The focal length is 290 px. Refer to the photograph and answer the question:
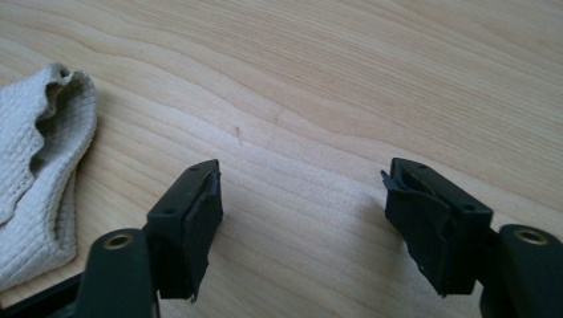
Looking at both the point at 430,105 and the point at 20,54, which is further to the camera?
the point at 20,54

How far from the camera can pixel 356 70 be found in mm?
141

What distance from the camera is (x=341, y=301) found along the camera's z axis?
0.09 m

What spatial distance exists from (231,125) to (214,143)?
1.1 cm

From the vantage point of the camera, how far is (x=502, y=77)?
0.14m

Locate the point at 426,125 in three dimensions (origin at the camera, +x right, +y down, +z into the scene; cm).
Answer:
(6.3, -1.5, 12.4)

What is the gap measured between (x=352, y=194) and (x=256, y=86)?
0.07 meters

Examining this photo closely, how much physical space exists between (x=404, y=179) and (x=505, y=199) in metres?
0.05

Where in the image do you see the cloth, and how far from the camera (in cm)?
[36, 174], 10.7 cm

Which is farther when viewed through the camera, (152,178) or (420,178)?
(152,178)

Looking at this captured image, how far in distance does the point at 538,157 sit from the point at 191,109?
0.15 m

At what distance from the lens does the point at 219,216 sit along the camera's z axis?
100 millimetres

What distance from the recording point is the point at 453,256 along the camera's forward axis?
64 mm

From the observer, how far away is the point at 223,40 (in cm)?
15.4

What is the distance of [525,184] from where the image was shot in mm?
109

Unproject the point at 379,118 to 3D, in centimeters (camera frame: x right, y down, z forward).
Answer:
(4.3, -1.7, 12.5)

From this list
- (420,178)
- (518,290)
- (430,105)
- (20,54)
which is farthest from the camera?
(20,54)

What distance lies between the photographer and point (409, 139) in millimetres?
120
